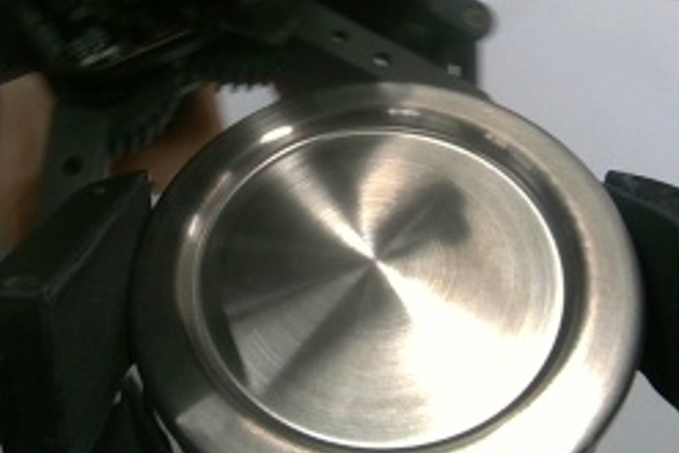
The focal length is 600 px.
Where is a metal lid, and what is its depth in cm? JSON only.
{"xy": [388, 297], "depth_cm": 7.8}
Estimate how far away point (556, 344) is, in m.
0.074
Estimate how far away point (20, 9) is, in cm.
10.0
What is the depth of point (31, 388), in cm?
6.4
